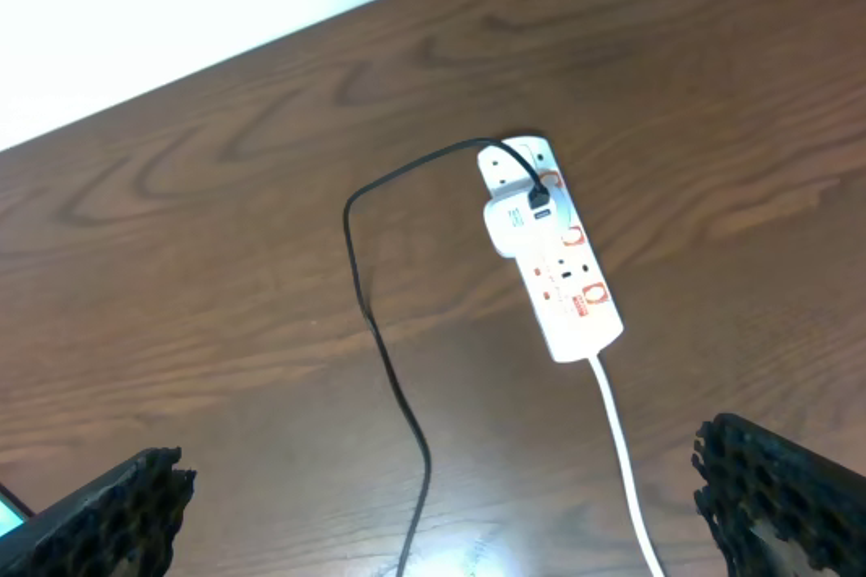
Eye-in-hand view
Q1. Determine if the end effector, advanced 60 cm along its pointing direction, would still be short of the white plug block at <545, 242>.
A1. no

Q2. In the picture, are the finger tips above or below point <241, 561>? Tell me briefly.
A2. In the picture, the finger tips are above point <241, 561>.

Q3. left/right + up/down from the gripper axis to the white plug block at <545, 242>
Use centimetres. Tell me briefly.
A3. Move 10.7 cm right and 8.7 cm down.

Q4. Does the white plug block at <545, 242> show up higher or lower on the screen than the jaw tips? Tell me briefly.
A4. In the frame, the white plug block at <545, 242> appears higher than the jaw tips.

